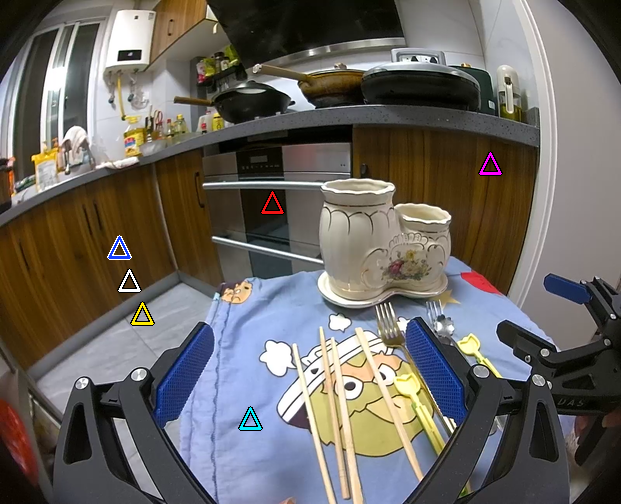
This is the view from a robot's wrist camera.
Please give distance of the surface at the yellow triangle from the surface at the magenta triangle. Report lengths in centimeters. 154.5
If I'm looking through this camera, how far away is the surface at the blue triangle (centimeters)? 91.3
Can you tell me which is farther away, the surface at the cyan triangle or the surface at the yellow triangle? surface at the yellow triangle
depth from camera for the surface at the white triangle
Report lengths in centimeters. 99.7
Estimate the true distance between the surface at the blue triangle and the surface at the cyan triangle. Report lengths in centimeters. 118.9
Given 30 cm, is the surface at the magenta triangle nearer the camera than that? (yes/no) no
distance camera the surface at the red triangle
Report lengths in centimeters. 70.2
